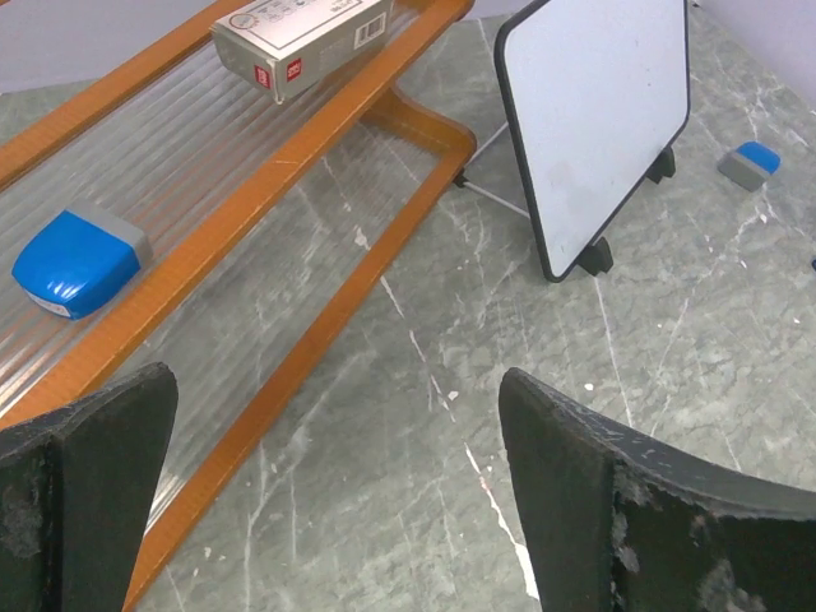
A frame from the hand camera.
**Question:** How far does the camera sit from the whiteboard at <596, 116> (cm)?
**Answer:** The camera is 44.3 cm from the whiteboard at <596, 116>.

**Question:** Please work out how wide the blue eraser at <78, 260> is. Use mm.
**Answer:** It's about 53 mm across.

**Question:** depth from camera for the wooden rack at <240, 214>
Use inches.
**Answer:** About 11.6 in.

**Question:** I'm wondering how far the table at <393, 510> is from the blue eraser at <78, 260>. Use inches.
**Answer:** My estimate is 10.0 in.

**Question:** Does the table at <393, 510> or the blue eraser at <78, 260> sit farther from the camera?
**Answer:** I think the table.

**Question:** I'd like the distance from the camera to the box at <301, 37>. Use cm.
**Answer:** I'd say 33.2 cm.

